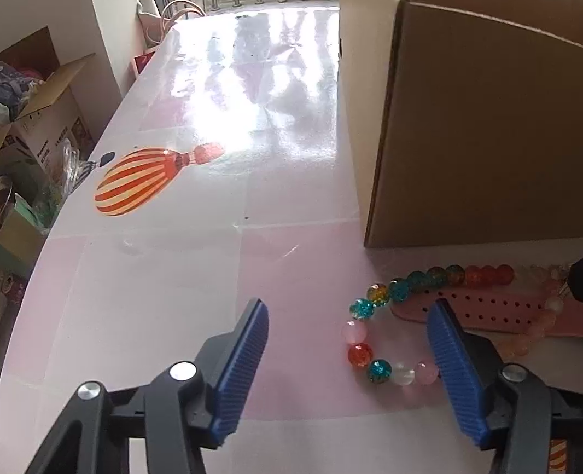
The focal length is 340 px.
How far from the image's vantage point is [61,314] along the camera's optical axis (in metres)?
0.153

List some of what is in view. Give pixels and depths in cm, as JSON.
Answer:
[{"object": "pink perforated strap", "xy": [497, 309], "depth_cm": 13.4}, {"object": "table", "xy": [180, 273], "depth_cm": 16.3}, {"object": "cardboard box", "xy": [508, 120], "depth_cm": 9.1}]

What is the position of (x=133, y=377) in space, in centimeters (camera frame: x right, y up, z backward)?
(-7.4, -6.4, -13.3)

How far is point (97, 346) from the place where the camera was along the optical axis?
0.467ft

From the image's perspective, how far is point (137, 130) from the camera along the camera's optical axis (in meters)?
0.244

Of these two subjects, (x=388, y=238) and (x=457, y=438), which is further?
(x=388, y=238)

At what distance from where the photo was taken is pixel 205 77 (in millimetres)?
284

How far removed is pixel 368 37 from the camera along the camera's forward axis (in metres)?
0.114

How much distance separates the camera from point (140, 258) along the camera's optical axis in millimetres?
171

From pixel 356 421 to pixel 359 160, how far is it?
12.3 cm

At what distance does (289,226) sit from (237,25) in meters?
0.322

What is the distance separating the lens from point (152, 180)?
0.677 feet

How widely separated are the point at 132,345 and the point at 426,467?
13.8 centimetres

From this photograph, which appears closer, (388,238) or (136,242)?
(388,238)

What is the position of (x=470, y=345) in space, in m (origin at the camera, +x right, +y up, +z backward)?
(0.048, -0.030, -0.079)

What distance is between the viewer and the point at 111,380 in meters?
0.132

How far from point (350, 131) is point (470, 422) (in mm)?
177

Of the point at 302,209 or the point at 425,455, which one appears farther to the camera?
the point at 302,209
